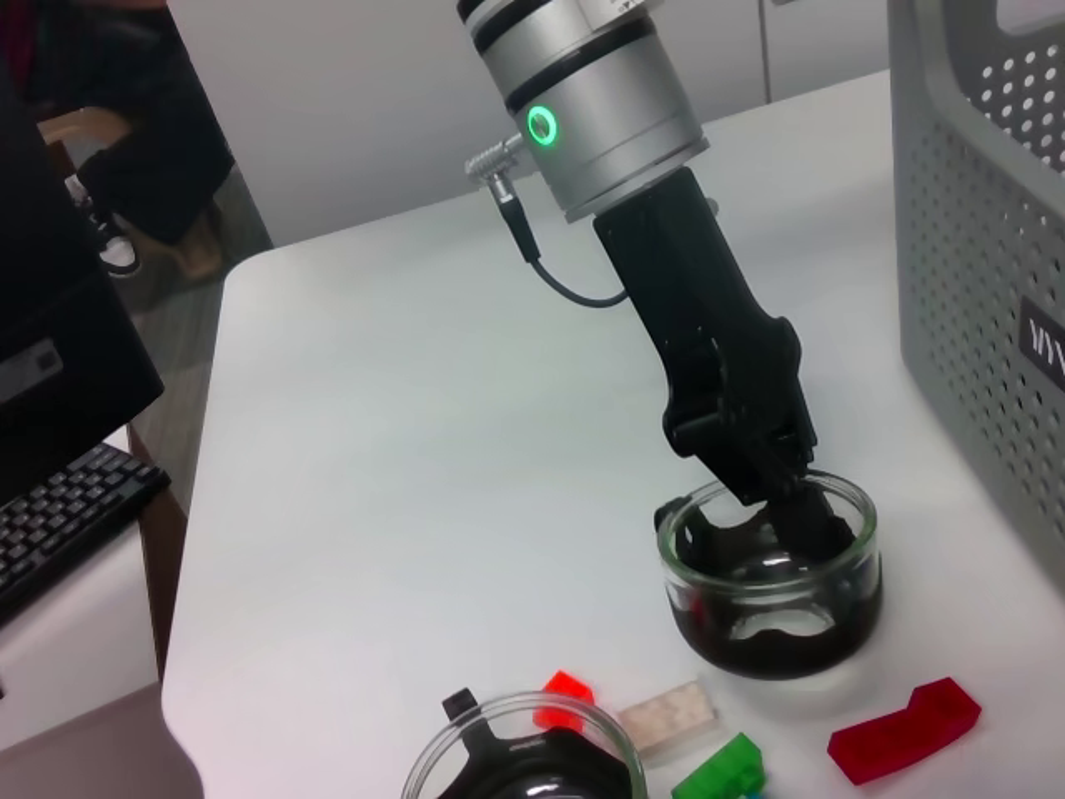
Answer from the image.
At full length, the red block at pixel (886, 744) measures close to 5 cm.
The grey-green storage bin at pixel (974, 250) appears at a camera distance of 35 cm.
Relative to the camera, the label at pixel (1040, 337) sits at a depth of 32 cm.
